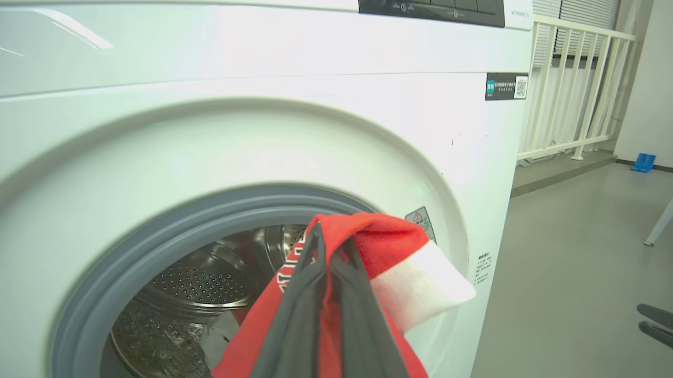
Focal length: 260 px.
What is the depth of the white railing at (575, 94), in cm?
138.8
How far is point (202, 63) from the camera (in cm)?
13.4
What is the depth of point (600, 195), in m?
1.359
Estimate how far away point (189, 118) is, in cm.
14.8
